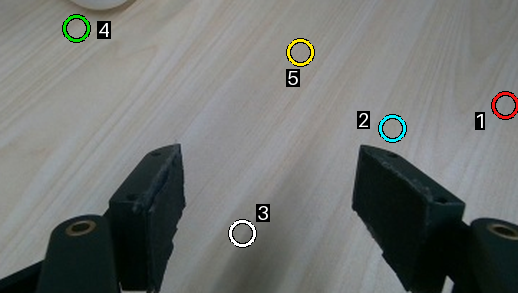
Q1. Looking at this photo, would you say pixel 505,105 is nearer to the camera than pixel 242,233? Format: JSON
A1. {"answer": false}

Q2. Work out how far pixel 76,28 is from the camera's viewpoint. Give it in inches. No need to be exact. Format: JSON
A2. {"answer_in": 7}

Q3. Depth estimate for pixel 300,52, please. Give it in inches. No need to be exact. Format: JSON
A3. {"answer_in": 7}

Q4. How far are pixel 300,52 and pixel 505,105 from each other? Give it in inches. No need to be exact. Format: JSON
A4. {"answer_in": 5}

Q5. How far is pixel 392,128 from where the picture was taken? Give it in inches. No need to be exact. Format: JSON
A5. {"answer_in": 7}

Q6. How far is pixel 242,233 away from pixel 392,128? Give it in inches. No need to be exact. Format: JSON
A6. {"answer_in": 4}

